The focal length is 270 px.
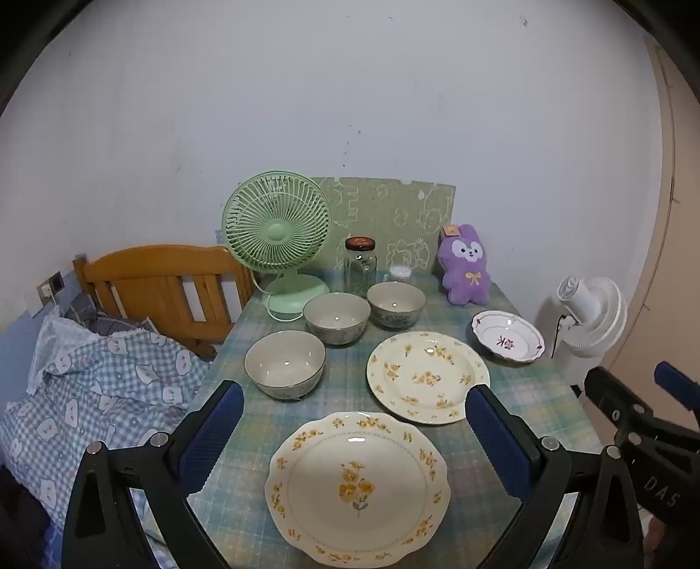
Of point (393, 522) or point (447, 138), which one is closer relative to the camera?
point (393, 522)

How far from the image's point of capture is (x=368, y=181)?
0.643m

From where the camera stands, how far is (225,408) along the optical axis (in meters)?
0.091

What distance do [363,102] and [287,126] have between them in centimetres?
20.1

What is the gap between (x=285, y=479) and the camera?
0.878ft

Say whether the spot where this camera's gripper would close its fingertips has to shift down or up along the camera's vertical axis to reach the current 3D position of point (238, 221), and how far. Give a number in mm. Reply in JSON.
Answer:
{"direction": "up", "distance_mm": 191}

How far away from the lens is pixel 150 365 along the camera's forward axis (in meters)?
0.700

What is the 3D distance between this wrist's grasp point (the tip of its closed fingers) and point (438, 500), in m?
0.238

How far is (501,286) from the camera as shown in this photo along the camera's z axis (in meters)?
0.794

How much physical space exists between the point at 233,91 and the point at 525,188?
0.864 m

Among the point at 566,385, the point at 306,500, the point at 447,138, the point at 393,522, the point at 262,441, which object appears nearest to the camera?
the point at 393,522

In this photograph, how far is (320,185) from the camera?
0.651m

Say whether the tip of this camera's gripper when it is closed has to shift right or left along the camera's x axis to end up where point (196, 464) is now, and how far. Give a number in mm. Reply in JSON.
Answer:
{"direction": "left", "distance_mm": 50}

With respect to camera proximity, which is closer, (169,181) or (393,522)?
(393,522)

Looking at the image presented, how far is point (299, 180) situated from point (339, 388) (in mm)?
369

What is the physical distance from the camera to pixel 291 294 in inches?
25.33

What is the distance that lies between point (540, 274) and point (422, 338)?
0.609 meters

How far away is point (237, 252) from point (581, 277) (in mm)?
1145

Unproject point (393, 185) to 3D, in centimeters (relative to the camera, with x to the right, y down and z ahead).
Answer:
(10.7, -31.2, 64.8)

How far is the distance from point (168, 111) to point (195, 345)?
843 millimetres

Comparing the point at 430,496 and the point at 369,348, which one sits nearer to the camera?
the point at 430,496

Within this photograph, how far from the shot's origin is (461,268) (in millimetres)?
633

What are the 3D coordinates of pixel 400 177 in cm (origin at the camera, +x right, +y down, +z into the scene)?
(12.5, -33.1, 63.6)

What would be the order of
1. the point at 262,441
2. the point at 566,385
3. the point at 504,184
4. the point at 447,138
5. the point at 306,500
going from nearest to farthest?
the point at 306,500
the point at 262,441
the point at 566,385
the point at 447,138
the point at 504,184

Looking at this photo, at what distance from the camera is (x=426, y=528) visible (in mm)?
208

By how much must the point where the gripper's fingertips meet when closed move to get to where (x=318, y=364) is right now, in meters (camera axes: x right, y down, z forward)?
(-0.053, 0.055, 0.271)

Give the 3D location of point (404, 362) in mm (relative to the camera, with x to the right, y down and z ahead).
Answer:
(90, 101, 464)
